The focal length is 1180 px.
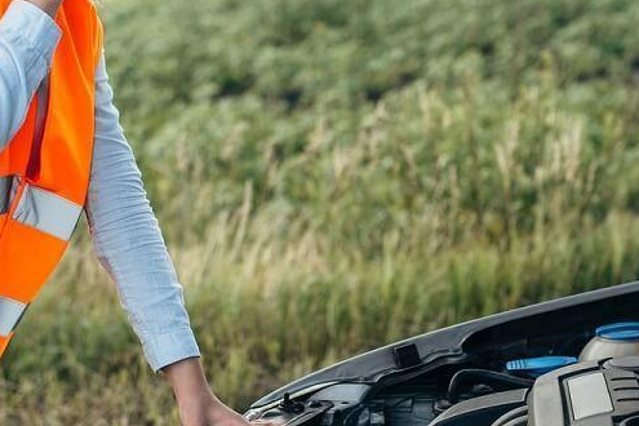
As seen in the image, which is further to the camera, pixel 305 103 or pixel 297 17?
pixel 297 17

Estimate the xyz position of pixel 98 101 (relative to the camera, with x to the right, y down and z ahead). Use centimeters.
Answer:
(-46, -23, 246)

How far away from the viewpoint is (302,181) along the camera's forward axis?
717 centimetres

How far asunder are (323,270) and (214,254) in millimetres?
631

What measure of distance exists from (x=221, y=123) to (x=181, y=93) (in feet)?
12.3

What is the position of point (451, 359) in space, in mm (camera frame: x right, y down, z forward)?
(297, 329, 2644)

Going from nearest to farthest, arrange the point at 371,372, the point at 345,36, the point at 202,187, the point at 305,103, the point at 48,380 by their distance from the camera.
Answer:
1. the point at 371,372
2. the point at 48,380
3. the point at 202,187
4. the point at 305,103
5. the point at 345,36

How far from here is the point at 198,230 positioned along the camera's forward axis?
646 cm

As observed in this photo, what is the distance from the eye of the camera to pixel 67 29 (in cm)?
222

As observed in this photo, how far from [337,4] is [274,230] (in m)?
15.6

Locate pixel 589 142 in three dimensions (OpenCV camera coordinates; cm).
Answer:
(155, -40, 671)

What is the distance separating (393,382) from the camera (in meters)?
2.59

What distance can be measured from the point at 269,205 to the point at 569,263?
2.01m

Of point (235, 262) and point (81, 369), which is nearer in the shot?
point (81, 369)

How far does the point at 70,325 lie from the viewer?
5.07 m

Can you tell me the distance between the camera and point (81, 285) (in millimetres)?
5528

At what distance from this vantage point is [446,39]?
52.9ft

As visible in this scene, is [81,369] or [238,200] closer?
[81,369]

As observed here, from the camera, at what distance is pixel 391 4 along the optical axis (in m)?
21.2

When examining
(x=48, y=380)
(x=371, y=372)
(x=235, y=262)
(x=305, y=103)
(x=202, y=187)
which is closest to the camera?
(x=371, y=372)

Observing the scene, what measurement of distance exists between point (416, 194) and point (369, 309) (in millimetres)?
1050

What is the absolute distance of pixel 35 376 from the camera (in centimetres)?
475

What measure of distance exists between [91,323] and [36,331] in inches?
9.1
